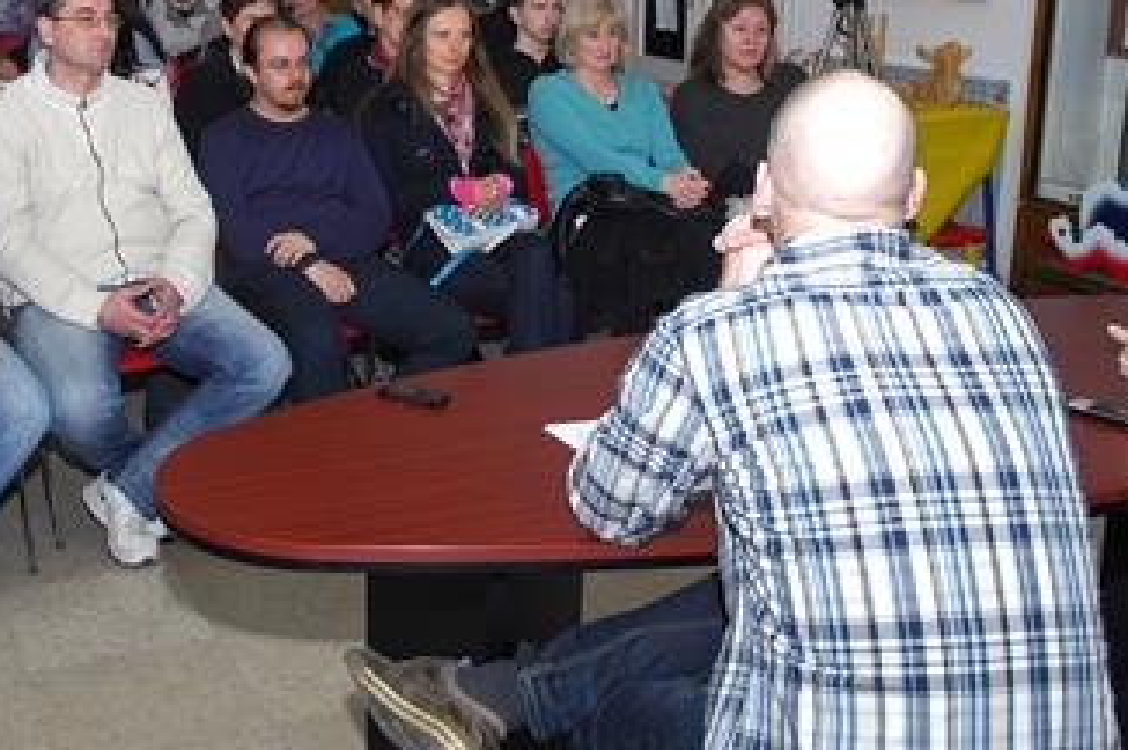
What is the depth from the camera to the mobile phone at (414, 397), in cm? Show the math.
Edge pixels: (377, 388), (449, 401)
Actual span across the line of sight ≈ 11.7 cm
Span in pixels = √((449 − 377)² + (401 − 388)²) = 73 px
Focal length ≈ 1560 px
Distance from the camera = focal length × actual span / span in pixels = 1560 × 11.7 / 73 = 250.0 cm
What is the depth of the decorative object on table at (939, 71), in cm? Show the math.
Edge pixels: (943, 40), (943, 104)
Actual span across the line of sight ≈ 22.7 cm
Span in pixels = 104 − 40 = 64 px
Distance from the camera = focal length × actual span / span in pixels = 1560 × 22.7 / 64 = 553.3 cm
